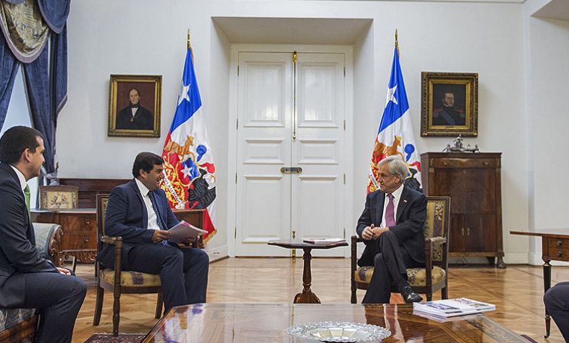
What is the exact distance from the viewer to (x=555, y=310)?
2.41 meters

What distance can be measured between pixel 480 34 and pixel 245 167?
149 inches

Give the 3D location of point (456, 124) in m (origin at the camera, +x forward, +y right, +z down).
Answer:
(7.12, 2.26, -0.62)

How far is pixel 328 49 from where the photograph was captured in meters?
8.40

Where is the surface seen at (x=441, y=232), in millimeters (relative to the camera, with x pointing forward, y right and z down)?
(3826, 1114, 431)

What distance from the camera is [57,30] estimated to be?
6.75 metres

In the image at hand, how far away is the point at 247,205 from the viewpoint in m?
8.19

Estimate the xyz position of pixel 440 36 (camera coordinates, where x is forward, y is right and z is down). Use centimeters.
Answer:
(732, 209, -180)

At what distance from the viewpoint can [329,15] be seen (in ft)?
24.1

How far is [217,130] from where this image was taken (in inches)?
299

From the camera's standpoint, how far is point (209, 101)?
724 cm

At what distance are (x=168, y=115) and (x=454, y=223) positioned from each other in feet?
12.9

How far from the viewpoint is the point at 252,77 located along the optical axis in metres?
8.33

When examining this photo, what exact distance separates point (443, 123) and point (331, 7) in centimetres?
214

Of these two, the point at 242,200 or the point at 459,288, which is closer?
the point at 459,288

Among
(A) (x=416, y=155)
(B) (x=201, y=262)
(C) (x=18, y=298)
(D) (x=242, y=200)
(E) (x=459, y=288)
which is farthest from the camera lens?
(D) (x=242, y=200)

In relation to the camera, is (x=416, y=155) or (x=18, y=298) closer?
(x=18, y=298)

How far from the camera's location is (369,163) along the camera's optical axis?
24.1 ft

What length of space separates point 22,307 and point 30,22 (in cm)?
467

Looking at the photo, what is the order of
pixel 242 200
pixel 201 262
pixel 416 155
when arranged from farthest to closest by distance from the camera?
pixel 242 200 → pixel 416 155 → pixel 201 262

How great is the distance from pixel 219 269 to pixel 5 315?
4412mm

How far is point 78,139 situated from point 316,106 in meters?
3.36

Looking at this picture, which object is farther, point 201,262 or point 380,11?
point 380,11
